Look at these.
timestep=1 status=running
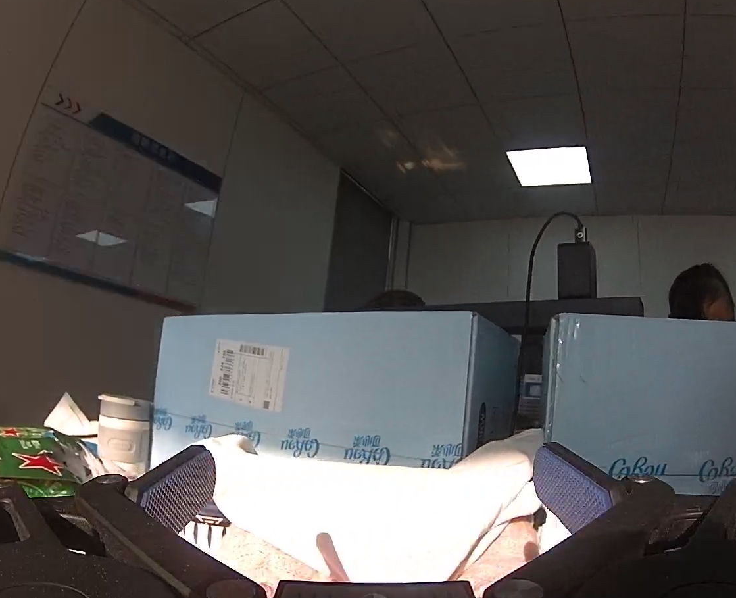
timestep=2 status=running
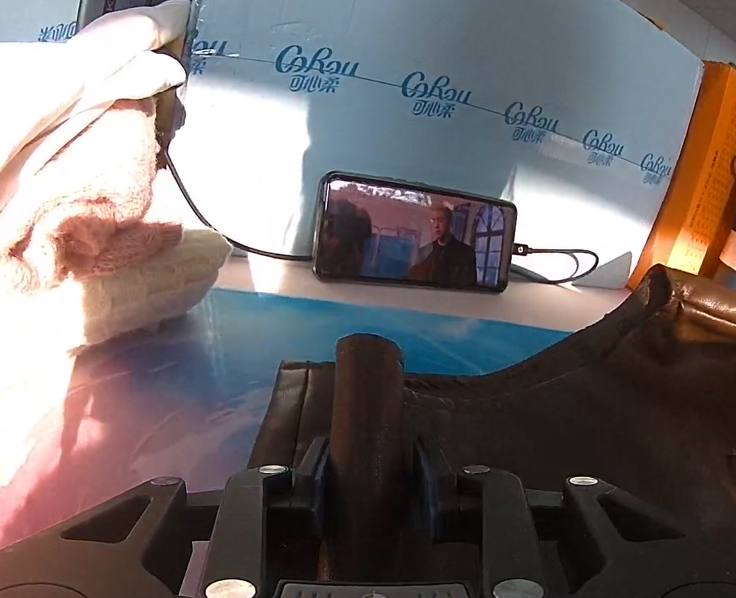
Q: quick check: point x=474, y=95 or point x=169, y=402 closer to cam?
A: Point x=169, y=402.
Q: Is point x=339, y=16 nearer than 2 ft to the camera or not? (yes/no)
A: Yes.
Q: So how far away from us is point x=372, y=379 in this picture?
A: 0.4 ft.
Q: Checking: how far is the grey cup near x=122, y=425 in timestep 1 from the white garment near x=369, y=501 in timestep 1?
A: 1.6 ft.
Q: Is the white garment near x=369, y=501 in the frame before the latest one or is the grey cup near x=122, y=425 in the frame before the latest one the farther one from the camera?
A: The grey cup.
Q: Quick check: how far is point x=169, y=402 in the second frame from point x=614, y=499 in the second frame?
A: 0.6 ft.
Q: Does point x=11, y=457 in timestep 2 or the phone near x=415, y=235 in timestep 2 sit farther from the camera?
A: The phone near x=415, y=235 in timestep 2.
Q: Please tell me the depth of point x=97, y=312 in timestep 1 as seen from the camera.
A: 7.0 ft.
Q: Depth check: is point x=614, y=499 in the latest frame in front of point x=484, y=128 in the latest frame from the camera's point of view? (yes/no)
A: Yes.
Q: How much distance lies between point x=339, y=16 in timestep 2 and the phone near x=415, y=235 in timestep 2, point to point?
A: 0.5 ft.
